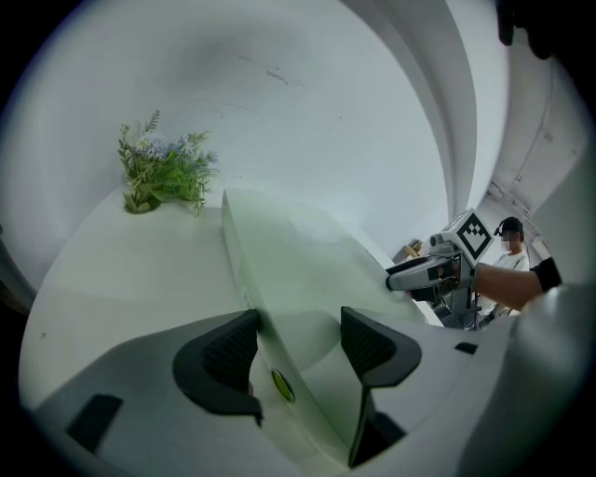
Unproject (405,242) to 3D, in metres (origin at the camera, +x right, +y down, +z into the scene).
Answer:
(0.943, 0.036, 1.057)

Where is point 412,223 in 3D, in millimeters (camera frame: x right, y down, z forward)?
(830, -112, 856)

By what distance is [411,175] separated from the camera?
51.5 centimetres

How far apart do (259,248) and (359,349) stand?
0.116 m

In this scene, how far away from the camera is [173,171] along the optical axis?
16.1 cm

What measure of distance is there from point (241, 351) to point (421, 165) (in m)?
0.863

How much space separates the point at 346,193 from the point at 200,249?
1.464 ft

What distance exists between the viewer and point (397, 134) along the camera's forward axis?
1.156 feet

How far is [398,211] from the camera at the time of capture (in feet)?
2.208

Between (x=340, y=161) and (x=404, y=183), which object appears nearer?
(x=340, y=161)

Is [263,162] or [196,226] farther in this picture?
[263,162]

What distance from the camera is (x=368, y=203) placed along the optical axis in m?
0.532

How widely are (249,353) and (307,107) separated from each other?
0.411 meters

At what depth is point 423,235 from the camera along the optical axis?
1.169 metres

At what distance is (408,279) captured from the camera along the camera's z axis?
0.553ft

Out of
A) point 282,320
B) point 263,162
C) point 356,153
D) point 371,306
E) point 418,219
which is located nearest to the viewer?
point 282,320

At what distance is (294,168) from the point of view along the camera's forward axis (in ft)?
1.092

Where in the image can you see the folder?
[289,279]
